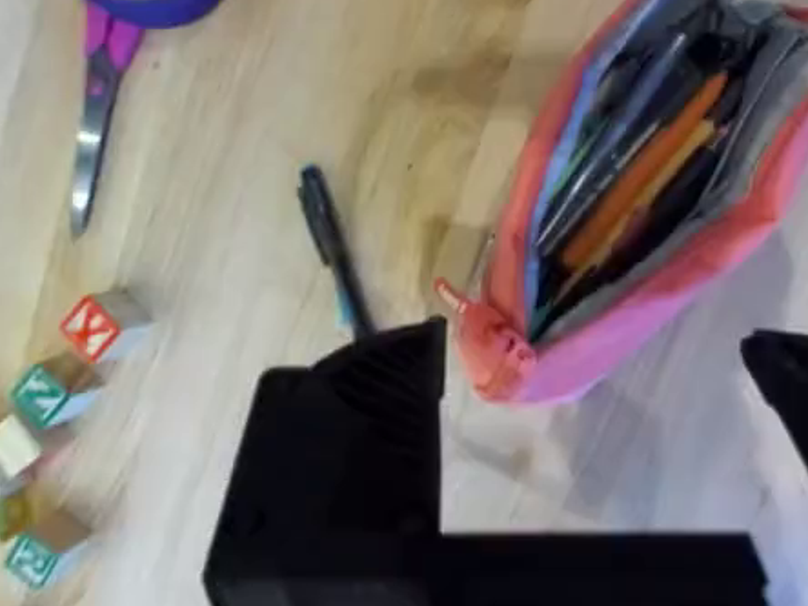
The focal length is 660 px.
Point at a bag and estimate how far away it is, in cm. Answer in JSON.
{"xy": [526, 370], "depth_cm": 27.5}
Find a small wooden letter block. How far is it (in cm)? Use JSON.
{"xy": [106, 324], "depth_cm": 37.5}
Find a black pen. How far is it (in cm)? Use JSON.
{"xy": [319, 210], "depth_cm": 36.9}
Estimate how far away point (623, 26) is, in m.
0.249
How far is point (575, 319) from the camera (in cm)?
27.1
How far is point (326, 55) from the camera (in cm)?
36.9
